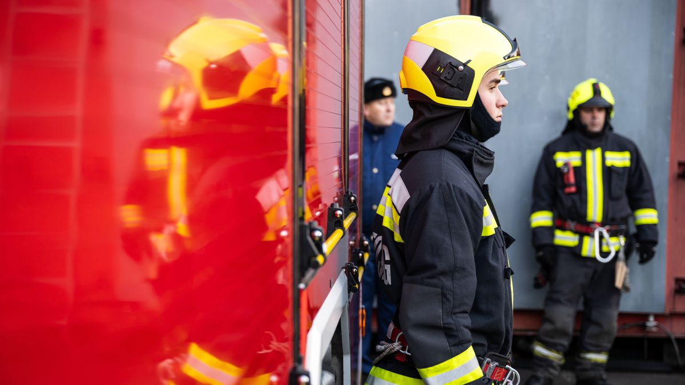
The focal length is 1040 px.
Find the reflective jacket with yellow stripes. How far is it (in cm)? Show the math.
Location: (446, 261)
Edge pixels: (435, 150), (458, 382)
Span in pixels = √((458 − 435)² + (382 − 150)²) = 233 px
Actual span ≈ 65.8 cm
Distance from the camera = focal length × actual span / span in pixels = 1040 × 65.8 / 233 = 293.7 cm
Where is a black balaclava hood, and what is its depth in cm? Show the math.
Location: (442, 124)
Edge pixels: (403, 131), (500, 122)
Span in pixels = √((500 − 403)² + (131 − 122)²) = 97 px
Actual span ≈ 29.1 cm
Distance from the camera = focal length × actual span / span in pixels = 1040 × 29.1 / 97 = 312.0 cm
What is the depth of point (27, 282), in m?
2.26
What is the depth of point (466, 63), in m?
3.03
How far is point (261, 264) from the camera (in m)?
2.42
